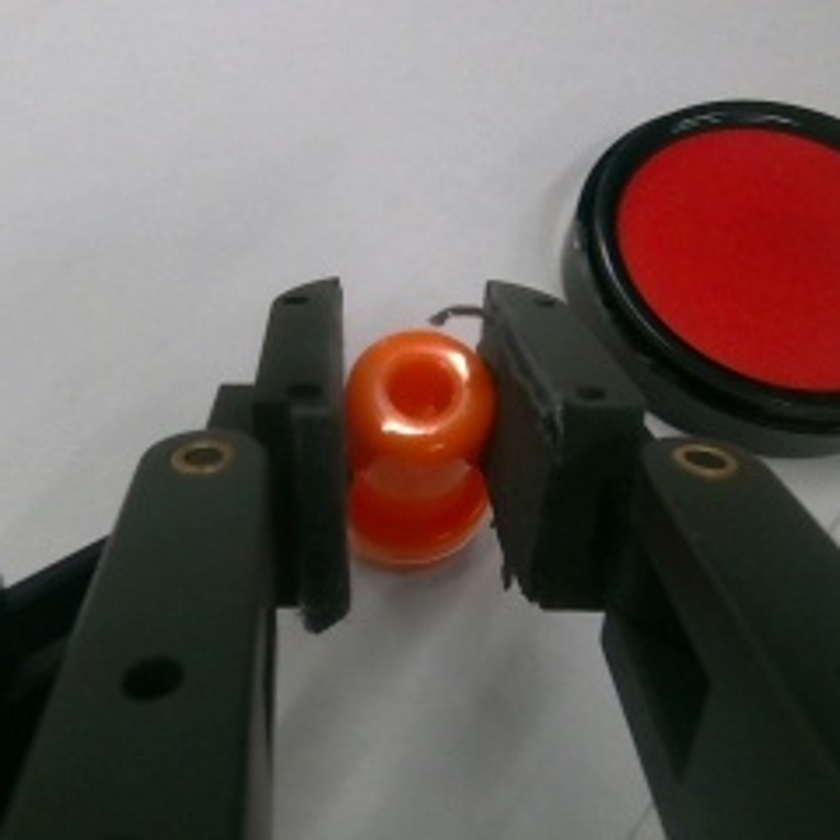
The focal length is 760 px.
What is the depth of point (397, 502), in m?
0.104
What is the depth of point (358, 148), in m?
0.153
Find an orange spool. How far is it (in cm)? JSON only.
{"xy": [418, 390], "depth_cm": 10.4}
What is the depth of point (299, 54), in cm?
16.4
